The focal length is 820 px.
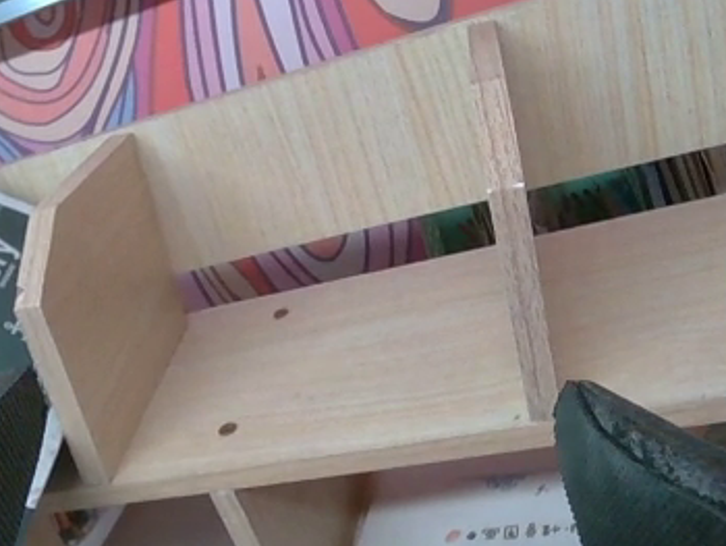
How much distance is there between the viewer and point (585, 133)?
14.72 inches

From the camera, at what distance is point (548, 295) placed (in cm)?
35.8

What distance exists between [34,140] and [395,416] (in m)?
0.563

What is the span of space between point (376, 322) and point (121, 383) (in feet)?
0.391

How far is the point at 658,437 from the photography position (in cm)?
11.4

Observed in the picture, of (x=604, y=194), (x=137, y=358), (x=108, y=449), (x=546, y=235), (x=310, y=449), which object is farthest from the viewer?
(x=604, y=194)

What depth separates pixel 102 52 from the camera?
2.320 ft

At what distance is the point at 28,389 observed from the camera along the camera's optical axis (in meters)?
0.139

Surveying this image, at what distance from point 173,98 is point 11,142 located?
163mm

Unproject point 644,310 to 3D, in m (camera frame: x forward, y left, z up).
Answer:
(0.326, -0.108, -0.015)

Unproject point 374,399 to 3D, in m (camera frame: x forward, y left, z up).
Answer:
(0.329, -0.004, -0.051)

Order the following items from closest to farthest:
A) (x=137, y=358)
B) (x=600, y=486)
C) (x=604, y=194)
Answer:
(x=600, y=486) < (x=137, y=358) < (x=604, y=194)

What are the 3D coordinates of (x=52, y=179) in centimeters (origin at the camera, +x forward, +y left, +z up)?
(41.7, 16.1, 4.8)

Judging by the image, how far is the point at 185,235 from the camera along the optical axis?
0.426 m

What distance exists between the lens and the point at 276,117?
388mm

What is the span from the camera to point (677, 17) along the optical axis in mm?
345

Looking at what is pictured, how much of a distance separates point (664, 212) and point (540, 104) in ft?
0.262

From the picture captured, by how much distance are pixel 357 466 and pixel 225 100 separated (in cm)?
18.6

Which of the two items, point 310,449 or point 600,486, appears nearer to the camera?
point 600,486

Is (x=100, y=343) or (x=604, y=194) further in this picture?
(x=604, y=194)

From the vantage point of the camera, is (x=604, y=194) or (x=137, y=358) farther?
(x=604, y=194)

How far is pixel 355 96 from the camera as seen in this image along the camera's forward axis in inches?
14.92

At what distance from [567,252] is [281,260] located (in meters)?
0.440
